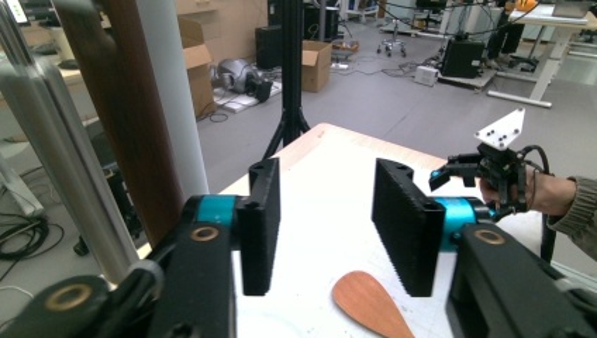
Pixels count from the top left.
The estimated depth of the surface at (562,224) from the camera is 1.5 ft.
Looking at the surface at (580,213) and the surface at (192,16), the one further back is the surface at (192,16).
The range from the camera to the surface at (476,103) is 9.0 ft.
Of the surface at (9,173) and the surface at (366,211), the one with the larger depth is the surface at (9,173).
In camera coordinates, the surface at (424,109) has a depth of 8.5 ft.
